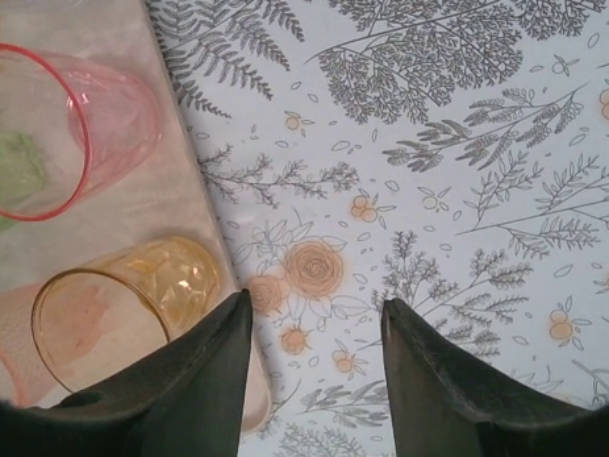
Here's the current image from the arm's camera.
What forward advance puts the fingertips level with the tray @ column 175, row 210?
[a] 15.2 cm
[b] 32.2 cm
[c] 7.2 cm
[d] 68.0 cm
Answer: a
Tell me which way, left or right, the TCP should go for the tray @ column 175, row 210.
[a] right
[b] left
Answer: b
